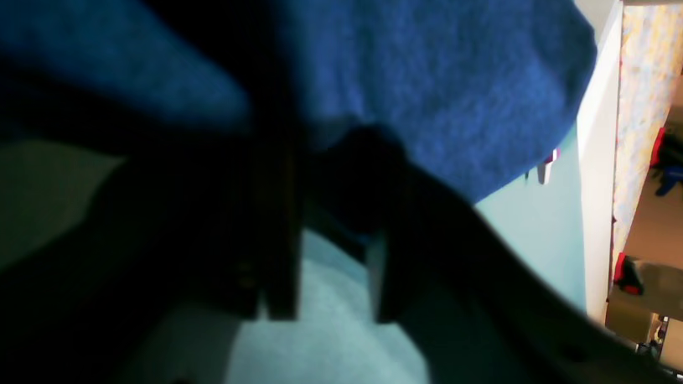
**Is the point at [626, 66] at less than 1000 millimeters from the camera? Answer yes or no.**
yes

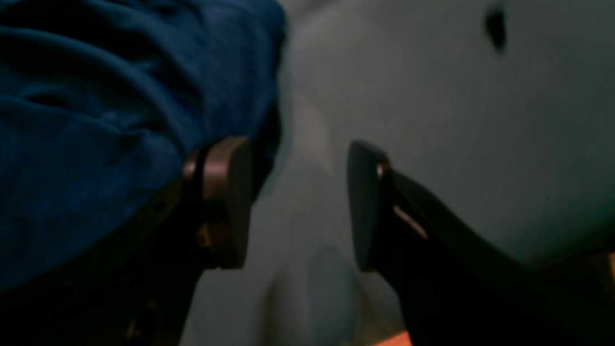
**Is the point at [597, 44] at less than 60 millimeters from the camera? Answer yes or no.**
no

